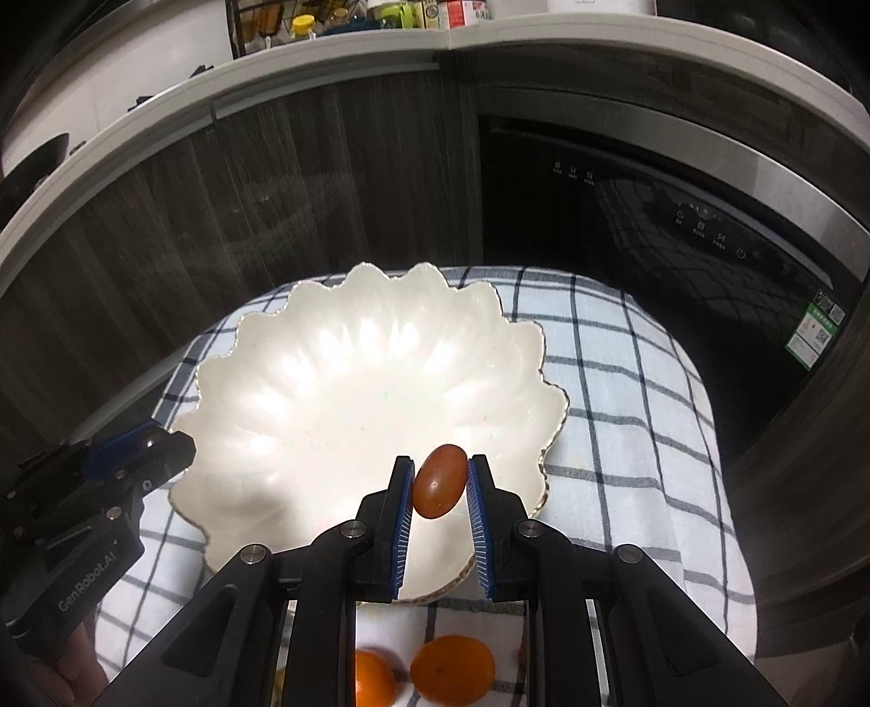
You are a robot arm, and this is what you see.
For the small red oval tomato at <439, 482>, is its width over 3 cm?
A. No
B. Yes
A.
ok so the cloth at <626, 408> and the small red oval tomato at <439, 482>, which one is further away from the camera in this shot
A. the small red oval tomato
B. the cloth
B.
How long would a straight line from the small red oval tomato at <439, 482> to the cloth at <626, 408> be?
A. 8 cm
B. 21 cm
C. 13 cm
B.
